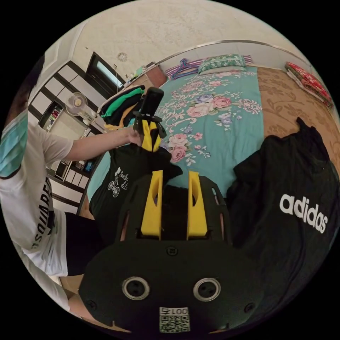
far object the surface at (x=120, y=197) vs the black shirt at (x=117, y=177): black shirt at (x=117, y=177)
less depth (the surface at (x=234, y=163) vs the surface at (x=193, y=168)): surface at (x=234, y=163)
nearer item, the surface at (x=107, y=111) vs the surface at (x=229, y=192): surface at (x=229, y=192)
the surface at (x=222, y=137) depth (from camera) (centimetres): 41.1
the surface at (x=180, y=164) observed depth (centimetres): 45.7
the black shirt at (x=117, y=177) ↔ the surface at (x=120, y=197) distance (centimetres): 20.3
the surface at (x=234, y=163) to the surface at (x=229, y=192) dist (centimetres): 12.6
